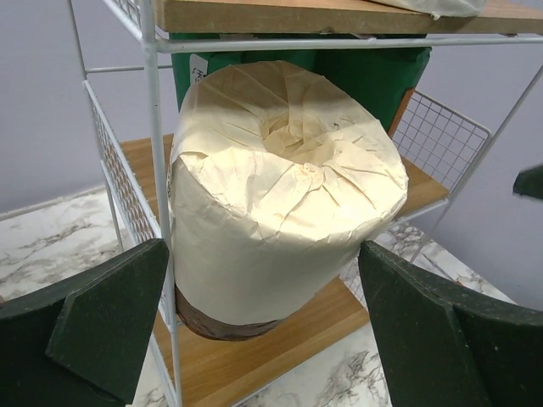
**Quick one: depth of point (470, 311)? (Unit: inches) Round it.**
3 inches

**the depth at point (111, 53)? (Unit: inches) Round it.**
20 inches

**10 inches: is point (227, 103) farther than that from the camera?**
no

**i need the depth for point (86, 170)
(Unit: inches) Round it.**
23 inches

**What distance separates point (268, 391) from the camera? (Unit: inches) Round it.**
16 inches

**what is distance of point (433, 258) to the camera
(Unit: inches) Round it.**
25 inches

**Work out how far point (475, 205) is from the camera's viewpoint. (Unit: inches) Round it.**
23 inches

